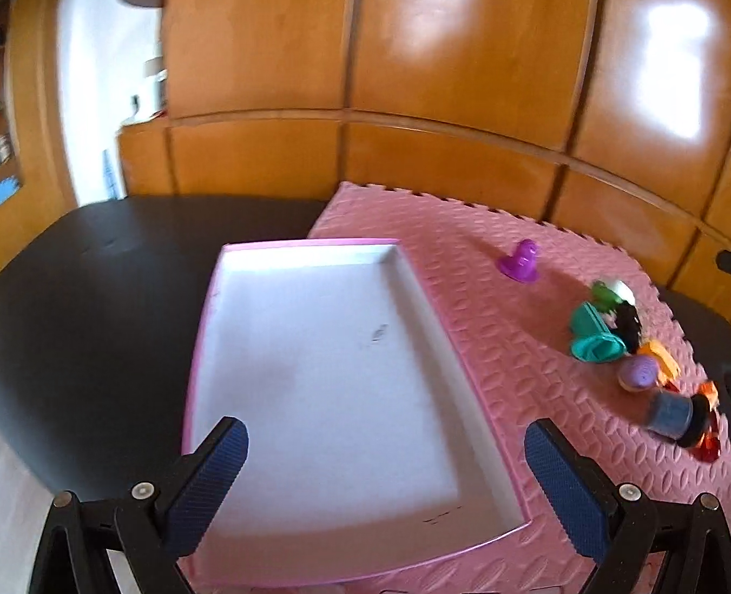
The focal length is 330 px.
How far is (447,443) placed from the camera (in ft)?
0.689

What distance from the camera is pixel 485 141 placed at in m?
0.489

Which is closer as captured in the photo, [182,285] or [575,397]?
[575,397]

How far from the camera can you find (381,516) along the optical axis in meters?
0.168

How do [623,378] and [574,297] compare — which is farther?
[574,297]

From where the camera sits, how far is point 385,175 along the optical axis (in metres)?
0.561

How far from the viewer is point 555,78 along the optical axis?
386mm

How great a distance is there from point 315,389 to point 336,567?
0.421 feet

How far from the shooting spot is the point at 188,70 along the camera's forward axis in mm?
466

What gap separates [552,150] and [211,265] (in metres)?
0.562

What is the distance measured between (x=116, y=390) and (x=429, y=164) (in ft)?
1.809

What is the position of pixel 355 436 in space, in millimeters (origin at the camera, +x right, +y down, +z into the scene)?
(-8, 93, 210)

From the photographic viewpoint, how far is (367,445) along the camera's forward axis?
205 millimetres

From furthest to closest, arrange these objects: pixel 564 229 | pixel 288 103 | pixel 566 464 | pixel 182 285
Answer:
pixel 564 229, pixel 288 103, pixel 182 285, pixel 566 464

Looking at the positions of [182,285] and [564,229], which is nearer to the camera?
[182,285]

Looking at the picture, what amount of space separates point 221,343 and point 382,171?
1.383ft

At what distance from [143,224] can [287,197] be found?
0.290m

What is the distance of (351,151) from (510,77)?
29.9cm

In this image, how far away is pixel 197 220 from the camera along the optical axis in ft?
1.694

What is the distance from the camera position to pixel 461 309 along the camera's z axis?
0.330 m

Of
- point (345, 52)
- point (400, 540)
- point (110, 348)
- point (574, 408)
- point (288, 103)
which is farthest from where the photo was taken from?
point (288, 103)

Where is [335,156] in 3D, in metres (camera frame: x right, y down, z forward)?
(-0.056, -0.250, 0.554)

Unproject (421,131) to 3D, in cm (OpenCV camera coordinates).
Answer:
(8.8, -27.7, 50.0)
